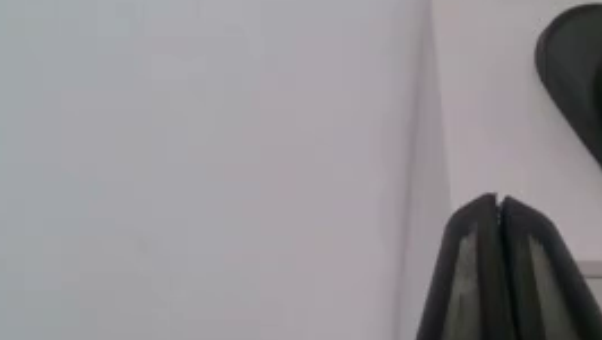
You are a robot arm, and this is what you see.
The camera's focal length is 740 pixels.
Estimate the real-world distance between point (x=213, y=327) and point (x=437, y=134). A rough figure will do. ~469 millimetres.
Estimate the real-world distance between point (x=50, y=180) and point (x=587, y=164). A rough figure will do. ~513 millimetres.
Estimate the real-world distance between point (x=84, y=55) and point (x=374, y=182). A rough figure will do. ~265 millimetres.
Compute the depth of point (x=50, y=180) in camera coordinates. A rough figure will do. ~728 millimetres.
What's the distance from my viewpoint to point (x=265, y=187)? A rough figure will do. ~710 millimetres.
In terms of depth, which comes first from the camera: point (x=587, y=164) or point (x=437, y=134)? Point (x=587, y=164).
